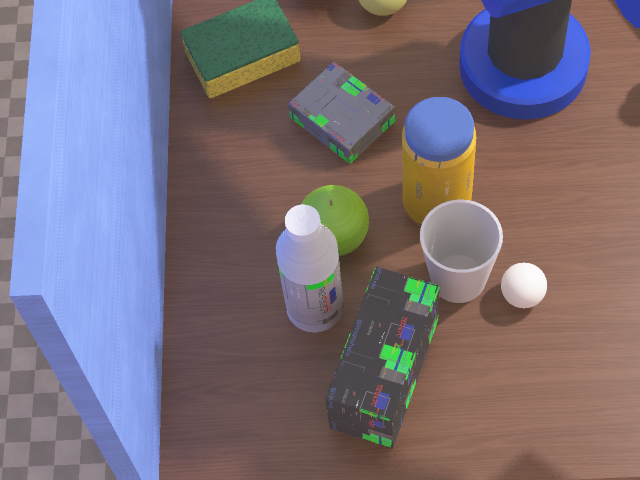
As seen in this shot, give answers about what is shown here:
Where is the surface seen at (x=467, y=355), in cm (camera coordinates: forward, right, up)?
(132.9, 13.8, -10.8)

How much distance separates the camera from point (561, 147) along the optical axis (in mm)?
1427

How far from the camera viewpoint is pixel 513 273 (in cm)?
132.2

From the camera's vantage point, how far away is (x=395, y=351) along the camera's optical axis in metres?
1.25

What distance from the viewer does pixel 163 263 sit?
1.38m

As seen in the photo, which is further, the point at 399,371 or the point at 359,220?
the point at 359,220

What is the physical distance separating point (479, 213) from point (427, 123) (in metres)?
0.10

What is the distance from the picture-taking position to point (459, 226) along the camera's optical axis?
133.5 cm

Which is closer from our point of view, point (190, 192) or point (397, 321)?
point (397, 321)

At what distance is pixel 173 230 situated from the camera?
1.41 m

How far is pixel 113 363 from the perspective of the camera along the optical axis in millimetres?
1101

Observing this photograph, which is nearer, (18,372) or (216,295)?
(216,295)

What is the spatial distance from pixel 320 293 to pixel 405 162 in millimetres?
147

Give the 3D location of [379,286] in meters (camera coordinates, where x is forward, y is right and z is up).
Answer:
(1.282, 0.054, -0.042)

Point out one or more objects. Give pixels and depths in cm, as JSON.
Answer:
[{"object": "box", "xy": [342, 112], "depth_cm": 142.7}, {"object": "sponge", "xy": [240, 46], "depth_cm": 146.1}]

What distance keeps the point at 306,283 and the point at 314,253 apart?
0.128 ft

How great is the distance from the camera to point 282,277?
1274 millimetres

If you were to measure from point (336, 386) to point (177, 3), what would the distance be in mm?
514
